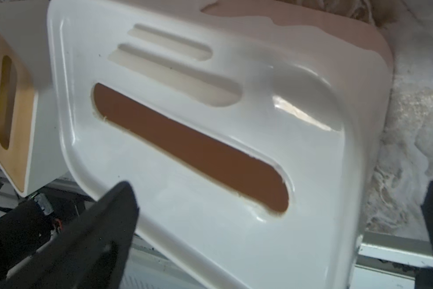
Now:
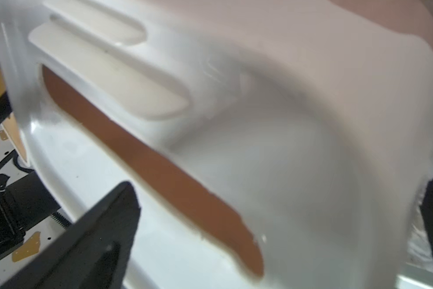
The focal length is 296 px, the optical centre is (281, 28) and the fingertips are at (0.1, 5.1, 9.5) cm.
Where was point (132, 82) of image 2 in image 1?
[198, 86]
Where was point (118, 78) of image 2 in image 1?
[188, 83]
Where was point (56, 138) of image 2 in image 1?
[103, 144]
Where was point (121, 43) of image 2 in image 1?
[194, 60]
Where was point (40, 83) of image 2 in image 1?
[90, 99]
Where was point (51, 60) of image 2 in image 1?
[119, 78]
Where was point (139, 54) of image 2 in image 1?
[203, 67]
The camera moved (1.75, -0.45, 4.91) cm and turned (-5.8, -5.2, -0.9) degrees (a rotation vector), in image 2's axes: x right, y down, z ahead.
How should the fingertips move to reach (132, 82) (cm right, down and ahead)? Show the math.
Same point in image 1: (198, 86)
Lens distortion: small
Corrected for the turn = (198, 86) rotated by (5.8, 5.2, 0.9) degrees = (227, 53)
Disparity in x = 227 − 132 = 95 px
Pixels from centre = 227 − 281 = -54 px
Depth = (focal length × move right − pixels from centre × move ahead) / disparity = (296 × 1.75 − (-54) × 4.91) / 95 = (518 − (-265.14)) / 95 = 783.14 / 95 = 8.2 cm
Right of the camera = (x − centre x) × depth / focal length = (132 − 281) × 8.2 / 296 = -4.1 cm
Down from the camera = (y − centre y) × depth / focal length = (82 − 28) × 8.2 / 296 = 1.5 cm
From the fingertips = (right, down, depth) − fingertips = (-4.1, 1.5, 8.2) − (0.1, 5.1, 9.5) = (-4.2, -3.6, -1.3) cm
Is that point where the fingertips would close? no
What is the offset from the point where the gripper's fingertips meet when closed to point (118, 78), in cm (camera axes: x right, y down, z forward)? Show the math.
Same point in image 1: (188, 83)
Lens distortion: small
Corrected for the turn = (188, 83) rotated by (5.8, 5.2, 0.9) degrees = (217, 50)
Disparity in x = 217 − 118 = 99 px
Pixels from centre = 217 − 281 = -64 px
Depth = (focal length × move right − pixels from centre × move ahead) / disparity = (296 × 1.75 − (-64) × 4.91) / 99 = (518 − (-314.24)) / 99 = 832.24 / 99 = 8.4 cm
Right of the camera = (x − centre x) × depth / focal length = (118 − 281) × 8.4 / 296 = -4.6 cm
Down from the camera = (y − centre y) × depth / focal length = (78 − 28) × 8.4 / 296 = 1.4 cm
From the fingertips = (right, down, depth) − fingertips = (-4.6, 1.4, 8.4) − (0.1, 5.1, 9.5) = (-4.7, -3.7, -1.1) cm
Is that point where the fingertips would close? no
